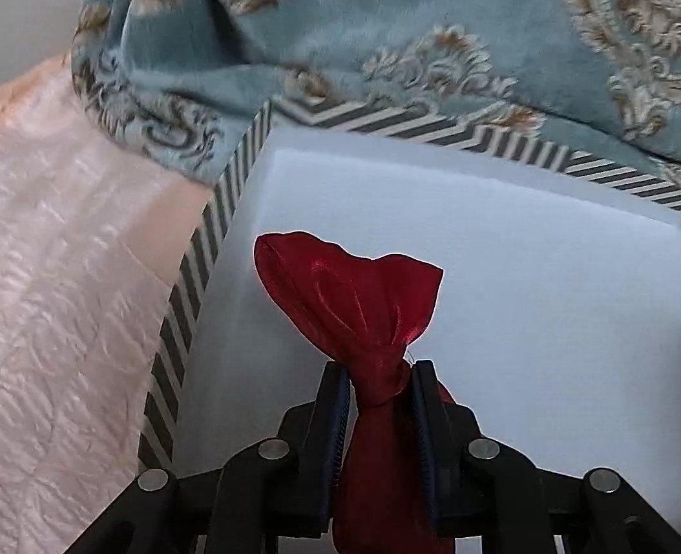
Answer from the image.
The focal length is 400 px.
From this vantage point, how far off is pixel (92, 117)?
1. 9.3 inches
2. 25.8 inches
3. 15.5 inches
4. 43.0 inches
1
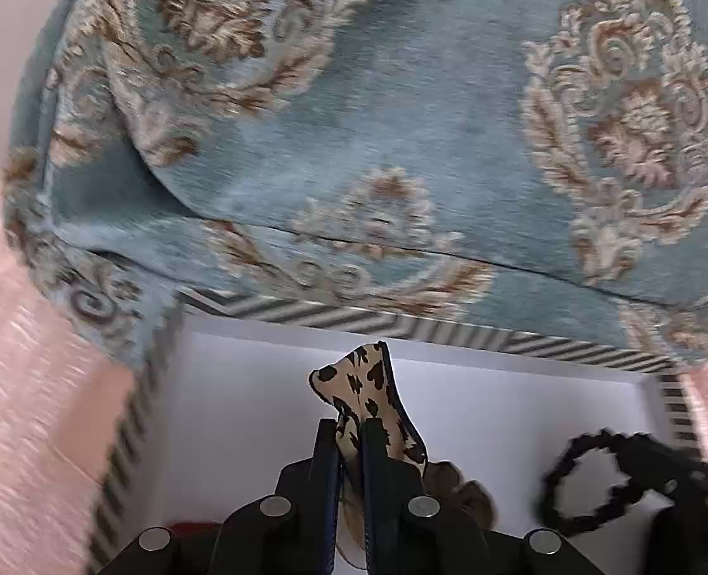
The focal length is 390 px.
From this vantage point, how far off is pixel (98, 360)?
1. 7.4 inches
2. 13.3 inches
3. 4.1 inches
1
